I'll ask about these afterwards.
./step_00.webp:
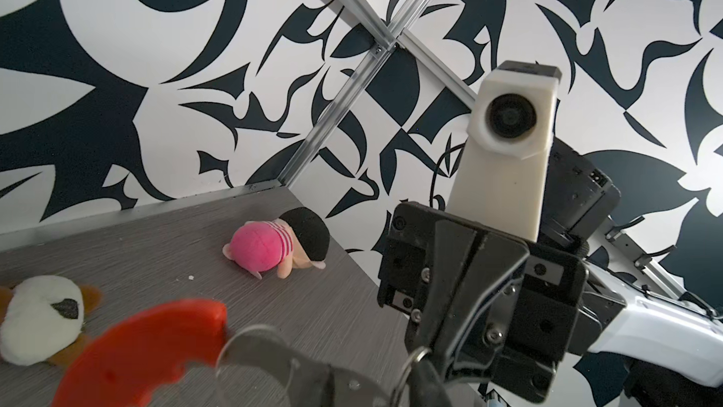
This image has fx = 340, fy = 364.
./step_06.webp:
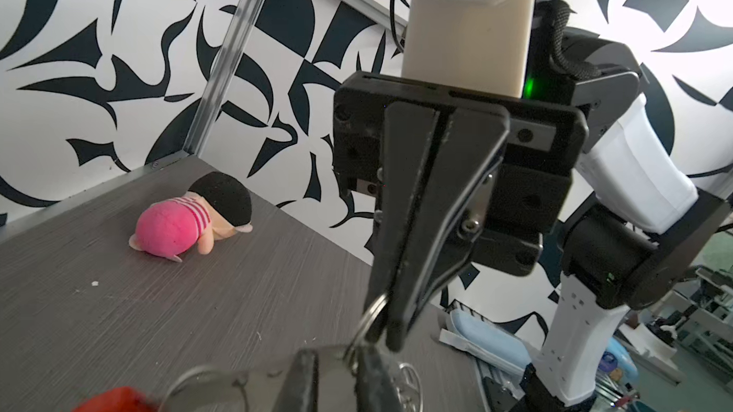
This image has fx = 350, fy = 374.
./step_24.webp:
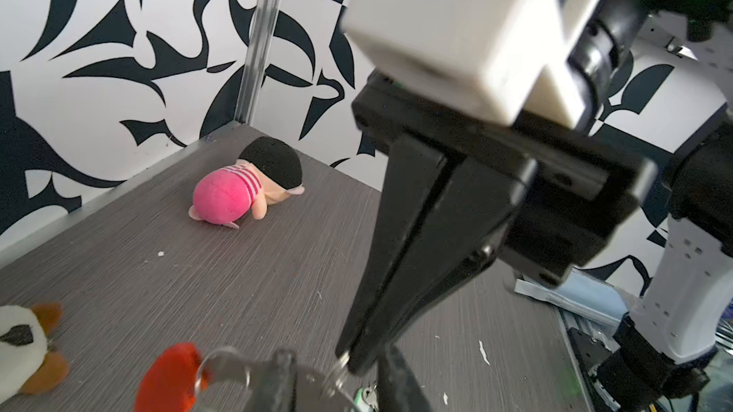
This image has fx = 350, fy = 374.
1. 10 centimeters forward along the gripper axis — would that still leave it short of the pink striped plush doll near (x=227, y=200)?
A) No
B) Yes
B) Yes
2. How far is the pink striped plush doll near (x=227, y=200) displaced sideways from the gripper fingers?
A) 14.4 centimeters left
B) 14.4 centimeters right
A) 14.4 centimeters left
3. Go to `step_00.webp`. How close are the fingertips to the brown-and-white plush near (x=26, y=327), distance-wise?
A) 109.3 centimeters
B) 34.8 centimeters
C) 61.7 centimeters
B) 34.8 centimeters
